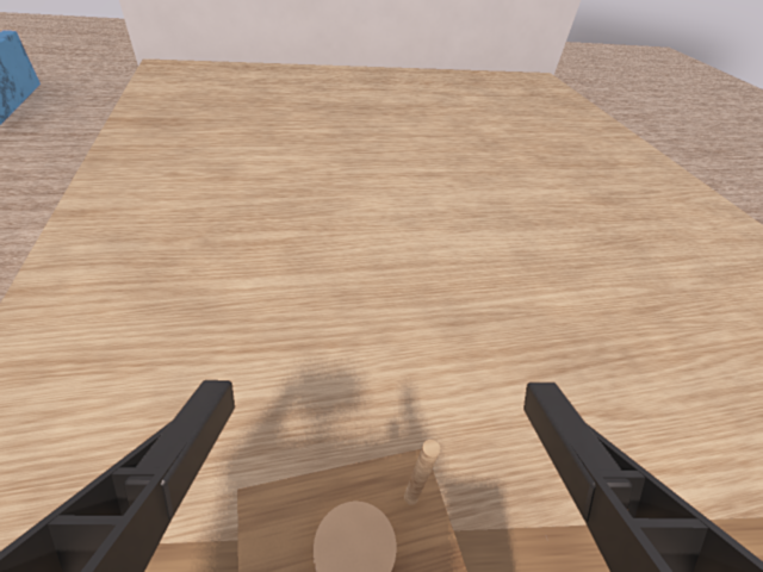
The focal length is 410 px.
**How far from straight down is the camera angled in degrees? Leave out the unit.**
46

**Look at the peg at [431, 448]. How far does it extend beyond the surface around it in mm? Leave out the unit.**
61

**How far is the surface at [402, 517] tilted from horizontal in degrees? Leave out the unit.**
0

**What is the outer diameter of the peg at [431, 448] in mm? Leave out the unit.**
8

